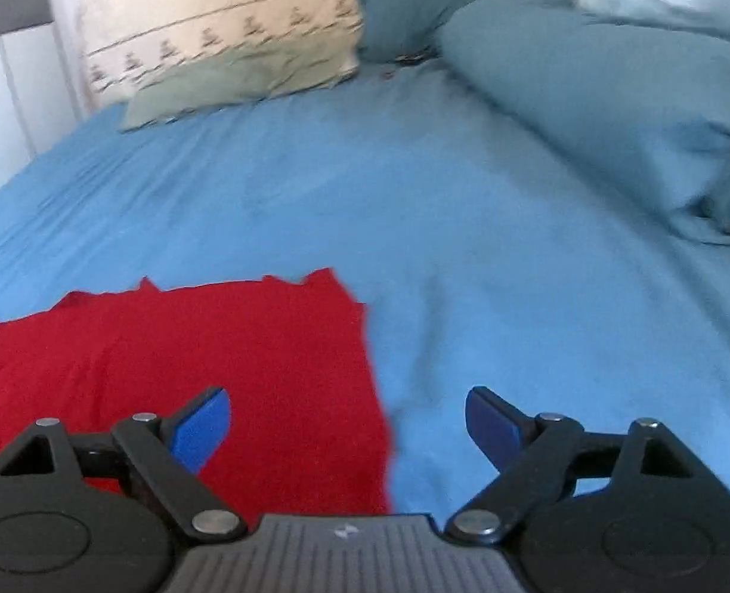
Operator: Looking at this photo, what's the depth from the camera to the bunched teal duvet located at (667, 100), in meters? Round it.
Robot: around 0.29 meters
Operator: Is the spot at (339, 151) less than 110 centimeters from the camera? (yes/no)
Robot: yes
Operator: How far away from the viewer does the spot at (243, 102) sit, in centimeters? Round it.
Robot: around 101 centimeters
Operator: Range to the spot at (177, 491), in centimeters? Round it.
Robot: around 6 centimeters
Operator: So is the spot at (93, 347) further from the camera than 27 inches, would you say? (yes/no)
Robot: no
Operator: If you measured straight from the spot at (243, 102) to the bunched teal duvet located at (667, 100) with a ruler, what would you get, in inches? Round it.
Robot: around 38 inches
